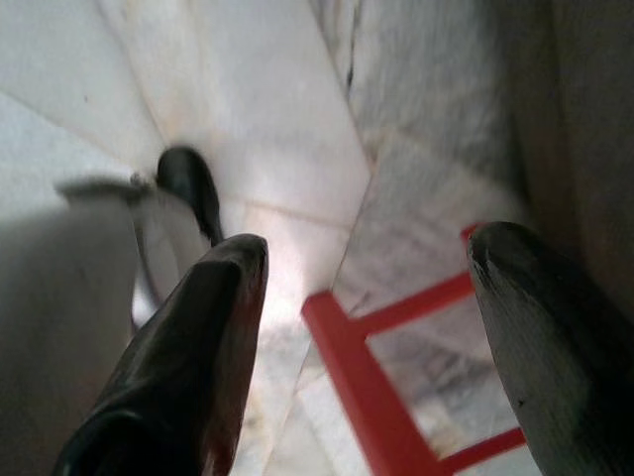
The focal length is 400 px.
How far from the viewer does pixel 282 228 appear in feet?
2.015

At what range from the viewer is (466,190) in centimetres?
64.0

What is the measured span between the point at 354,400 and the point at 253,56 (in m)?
0.454

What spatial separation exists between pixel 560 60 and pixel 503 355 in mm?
373

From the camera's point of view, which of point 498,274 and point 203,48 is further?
point 203,48

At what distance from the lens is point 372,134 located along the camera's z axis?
0.591m

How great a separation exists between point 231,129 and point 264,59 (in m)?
0.104

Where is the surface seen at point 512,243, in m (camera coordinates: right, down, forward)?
(0.040, 0.001, 0.083)

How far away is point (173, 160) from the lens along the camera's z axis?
0.545 m

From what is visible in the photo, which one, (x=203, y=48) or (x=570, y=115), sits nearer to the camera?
(x=570, y=115)

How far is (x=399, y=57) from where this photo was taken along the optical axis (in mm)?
565

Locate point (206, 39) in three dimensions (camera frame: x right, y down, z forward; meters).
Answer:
(-0.145, -0.256, 0.520)

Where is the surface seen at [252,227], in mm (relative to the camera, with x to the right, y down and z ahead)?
(-99, -13, 606)

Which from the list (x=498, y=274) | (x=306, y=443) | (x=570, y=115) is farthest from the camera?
(x=306, y=443)

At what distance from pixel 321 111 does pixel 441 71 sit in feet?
0.604

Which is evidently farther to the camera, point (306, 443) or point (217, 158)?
point (306, 443)

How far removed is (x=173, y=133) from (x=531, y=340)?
0.555 m

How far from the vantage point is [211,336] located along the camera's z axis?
62mm

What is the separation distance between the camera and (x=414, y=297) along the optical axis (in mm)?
570

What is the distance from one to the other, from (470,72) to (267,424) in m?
0.673

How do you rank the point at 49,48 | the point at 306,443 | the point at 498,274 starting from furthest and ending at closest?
1. the point at 306,443
2. the point at 49,48
3. the point at 498,274

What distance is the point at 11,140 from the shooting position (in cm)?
52.0

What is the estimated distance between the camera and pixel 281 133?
0.571m
